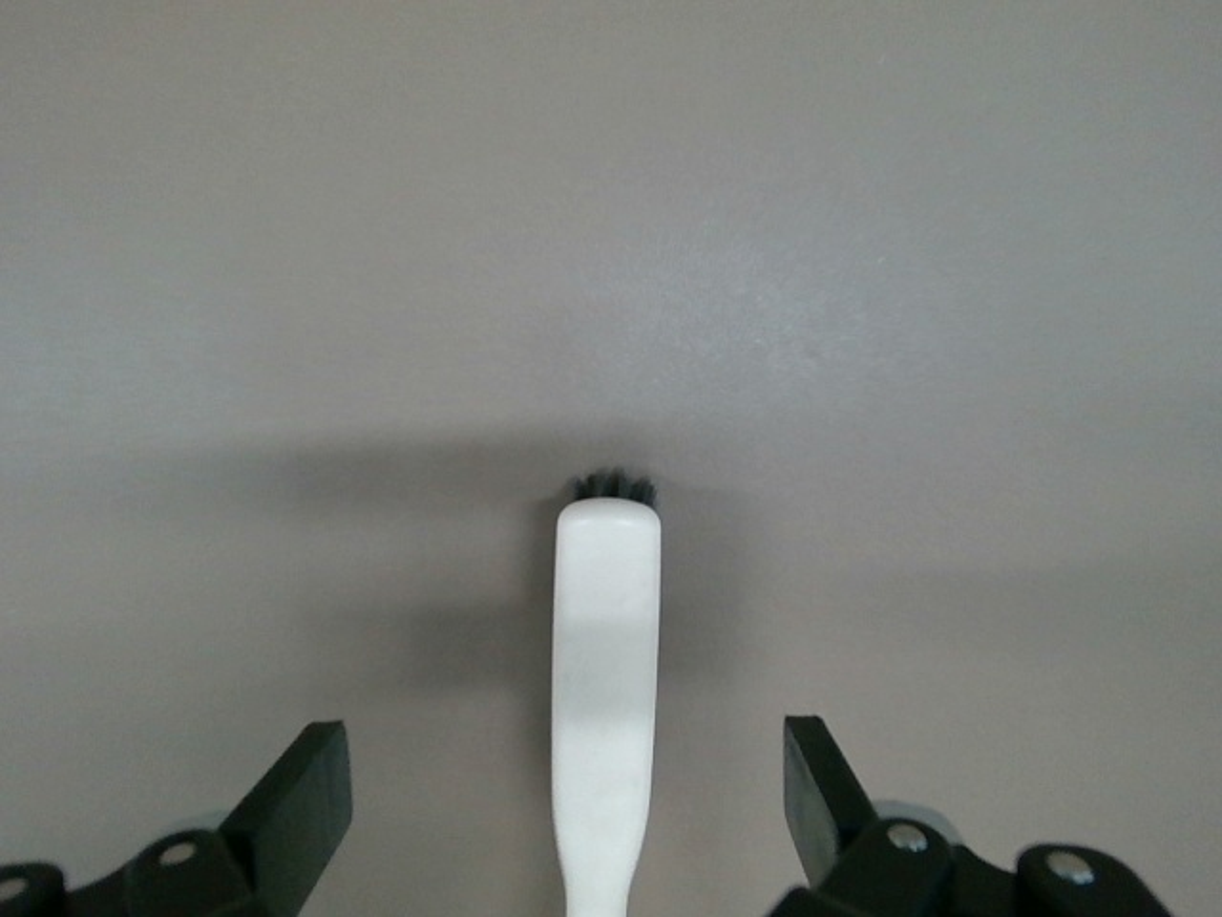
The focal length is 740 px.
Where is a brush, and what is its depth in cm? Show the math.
Location: (608, 533)
Opposite edges: (553, 692), (656, 695)
Apparent size = √((656 − 553)² + (695 − 692)²) = 103 px
Physical size ≈ 3.8 cm
Distance = focal length × physical size / apparent size = 740 × 3.8 / 103 = 27.3 cm
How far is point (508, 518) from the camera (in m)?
0.32
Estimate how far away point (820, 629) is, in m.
0.32
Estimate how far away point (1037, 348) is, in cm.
30.5
